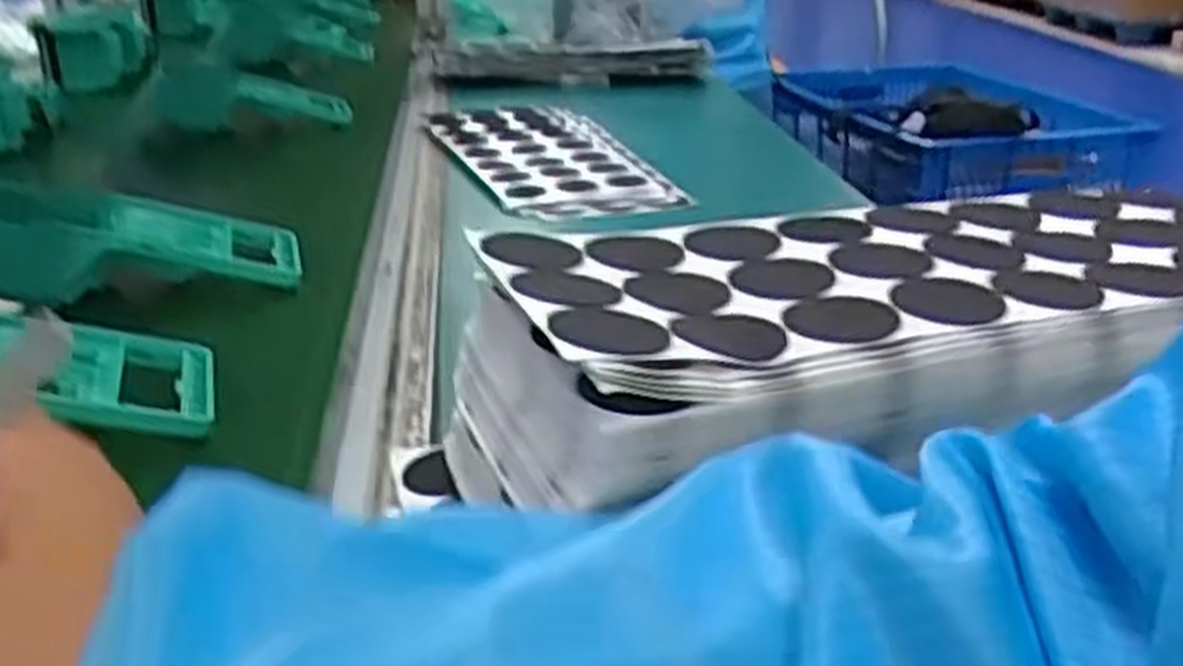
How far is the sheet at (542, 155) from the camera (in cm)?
90.8
